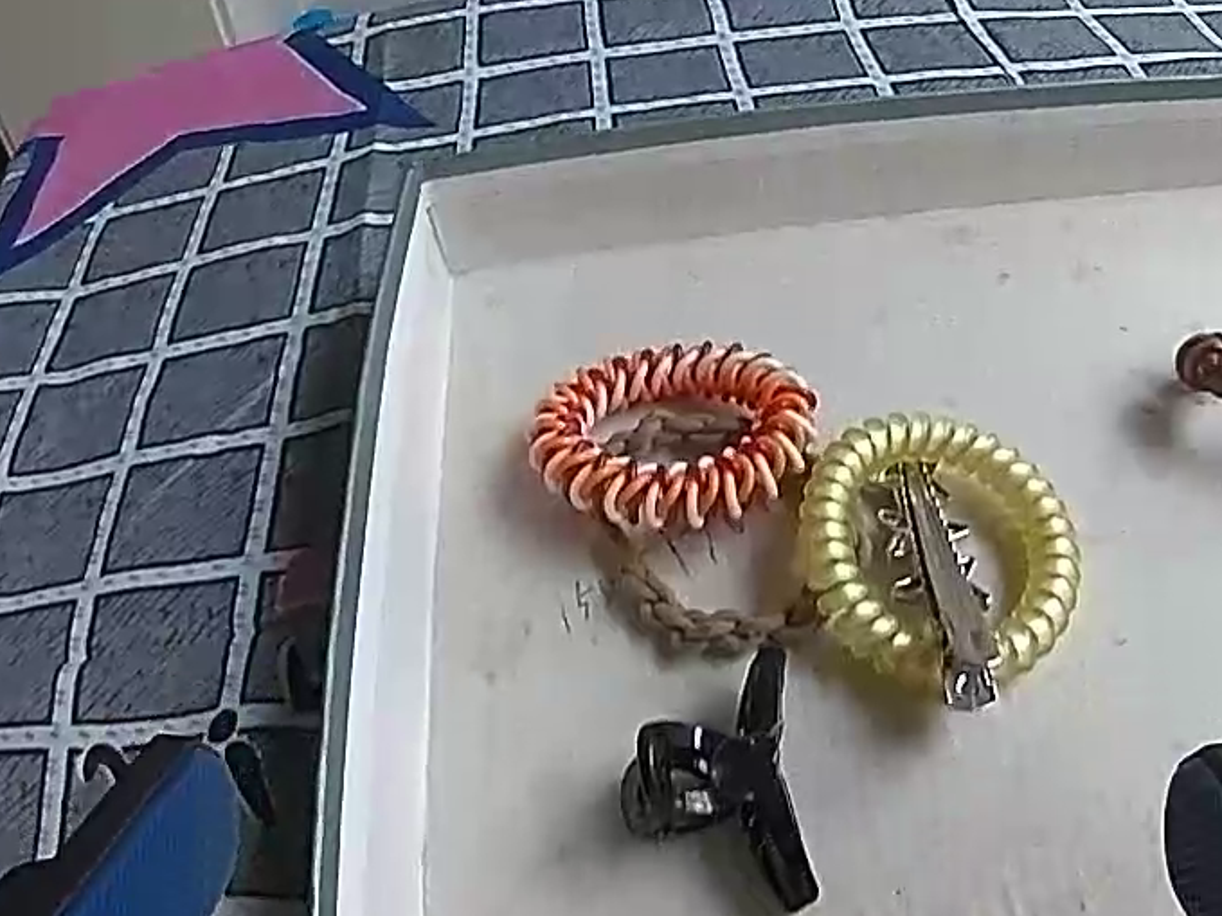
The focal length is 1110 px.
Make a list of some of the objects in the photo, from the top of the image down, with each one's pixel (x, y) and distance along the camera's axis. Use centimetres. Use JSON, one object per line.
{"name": "orange spiral hair tie", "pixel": [776, 443], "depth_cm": 20.7}
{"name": "yellow spiral hair tie", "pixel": [1021, 519], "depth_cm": 20.2}
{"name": "black hair claw clip", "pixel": [242, 758], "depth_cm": 19.0}
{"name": "black hair claw clip", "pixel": [682, 778], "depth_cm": 16.7}

